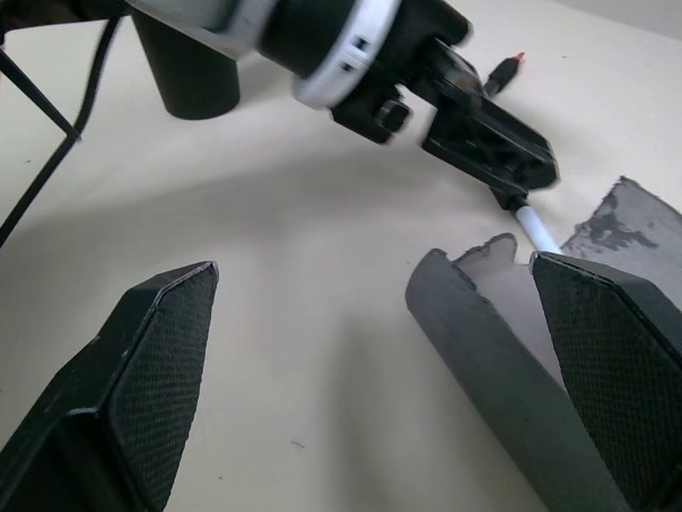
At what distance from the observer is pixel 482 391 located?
16.3 cm

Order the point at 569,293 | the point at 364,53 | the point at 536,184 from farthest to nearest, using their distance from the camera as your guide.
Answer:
the point at 536,184
the point at 364,53
the point at 569,293

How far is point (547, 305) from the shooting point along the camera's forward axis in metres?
0.098

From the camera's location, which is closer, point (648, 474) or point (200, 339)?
point (648, 474)

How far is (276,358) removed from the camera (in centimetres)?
18.7

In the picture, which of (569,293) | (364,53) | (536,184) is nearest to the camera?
(569,293)

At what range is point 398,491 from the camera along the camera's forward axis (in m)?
0.150

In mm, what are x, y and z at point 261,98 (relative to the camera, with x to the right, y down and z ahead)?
(-63, -124, 349)

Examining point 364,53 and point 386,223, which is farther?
point 386,223

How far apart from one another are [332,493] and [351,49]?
0.158 meters

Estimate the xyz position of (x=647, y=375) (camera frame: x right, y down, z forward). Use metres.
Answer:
(0.045, 0.017, 0.066)

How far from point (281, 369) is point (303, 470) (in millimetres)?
41

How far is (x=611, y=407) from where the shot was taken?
7.4cm

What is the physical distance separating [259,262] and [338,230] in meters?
0.046

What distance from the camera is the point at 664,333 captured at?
65 millimetres

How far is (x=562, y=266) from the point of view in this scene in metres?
0.091

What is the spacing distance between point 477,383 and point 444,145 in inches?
4.15

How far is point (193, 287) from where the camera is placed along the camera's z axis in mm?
86

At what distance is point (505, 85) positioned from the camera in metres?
0.346

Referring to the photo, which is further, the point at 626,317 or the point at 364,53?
the point at 364,53

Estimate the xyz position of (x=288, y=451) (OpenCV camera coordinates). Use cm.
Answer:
(-1.9, 7.1, 16.1)

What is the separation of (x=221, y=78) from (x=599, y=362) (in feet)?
1.019

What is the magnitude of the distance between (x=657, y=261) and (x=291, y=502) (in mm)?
176
